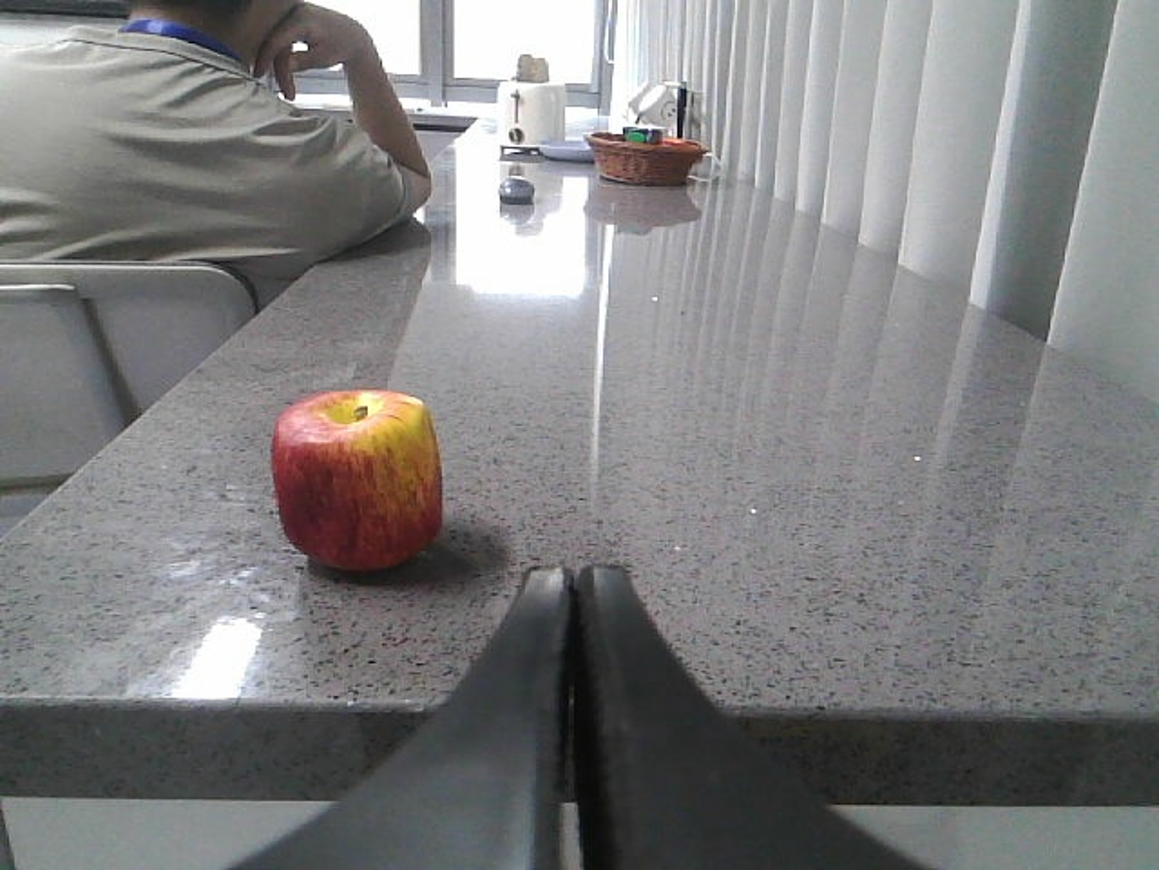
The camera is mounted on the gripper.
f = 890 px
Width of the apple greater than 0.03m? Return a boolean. True
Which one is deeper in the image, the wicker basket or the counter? It would be the wicker basket.
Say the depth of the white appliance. It's roughly 2.193m from the lens.
